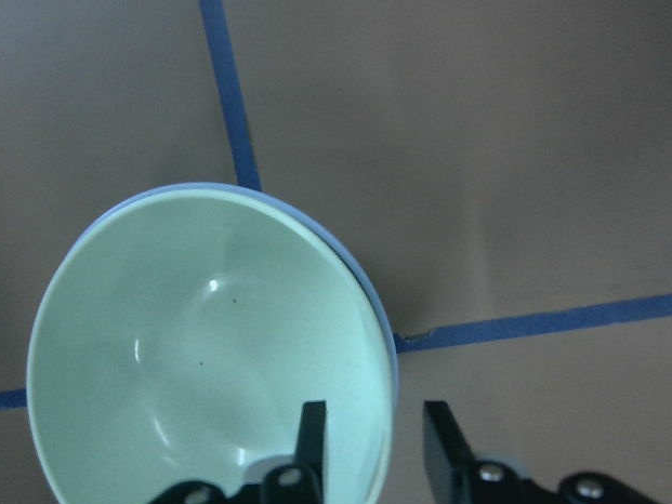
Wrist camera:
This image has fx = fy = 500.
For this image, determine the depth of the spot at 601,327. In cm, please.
21.7

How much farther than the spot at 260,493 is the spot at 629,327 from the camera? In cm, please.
10.1

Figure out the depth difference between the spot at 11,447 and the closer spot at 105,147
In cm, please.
4.1

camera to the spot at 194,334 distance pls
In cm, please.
22.2

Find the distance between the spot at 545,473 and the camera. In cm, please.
23.3

